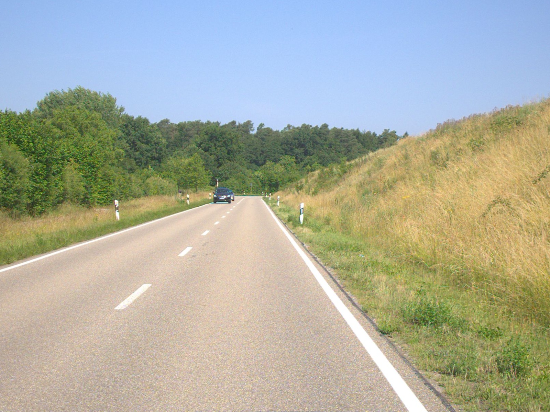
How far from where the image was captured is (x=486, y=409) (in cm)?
825

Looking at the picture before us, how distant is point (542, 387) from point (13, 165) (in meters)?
54.0

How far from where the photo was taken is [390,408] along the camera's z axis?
8.14 metres

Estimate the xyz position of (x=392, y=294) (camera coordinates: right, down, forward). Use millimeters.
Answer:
(1631, 1223, 16304)

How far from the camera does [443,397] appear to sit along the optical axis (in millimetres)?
8576

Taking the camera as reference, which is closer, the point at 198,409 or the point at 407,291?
the point at 198,409

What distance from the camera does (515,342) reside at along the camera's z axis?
12.0 m

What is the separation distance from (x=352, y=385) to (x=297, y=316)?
4.89 meters

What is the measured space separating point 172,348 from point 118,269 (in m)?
11.1

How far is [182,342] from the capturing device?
11.5 meters

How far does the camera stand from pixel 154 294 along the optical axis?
54.4 feet

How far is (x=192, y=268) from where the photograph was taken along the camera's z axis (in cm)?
2235

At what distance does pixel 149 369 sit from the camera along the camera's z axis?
9810 mm

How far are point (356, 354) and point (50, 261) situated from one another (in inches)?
558

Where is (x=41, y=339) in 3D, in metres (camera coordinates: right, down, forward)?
(-2.30, 1.31, 11.65)

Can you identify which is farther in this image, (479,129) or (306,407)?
(479,129)

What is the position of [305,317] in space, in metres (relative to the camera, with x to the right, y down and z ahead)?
(0.36, 1.30, 13.87)

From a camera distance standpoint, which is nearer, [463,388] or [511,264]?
[463,388]

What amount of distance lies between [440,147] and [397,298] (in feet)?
141

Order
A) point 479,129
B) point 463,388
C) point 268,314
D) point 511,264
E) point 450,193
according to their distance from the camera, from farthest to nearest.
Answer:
point 479,129 → point 450,193 → point 511,264 → point 268,314 → point 463,388

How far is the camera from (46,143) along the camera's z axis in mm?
68658

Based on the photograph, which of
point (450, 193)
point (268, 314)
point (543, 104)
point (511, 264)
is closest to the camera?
point (268, 314)

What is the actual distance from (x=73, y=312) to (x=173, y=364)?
4.48m
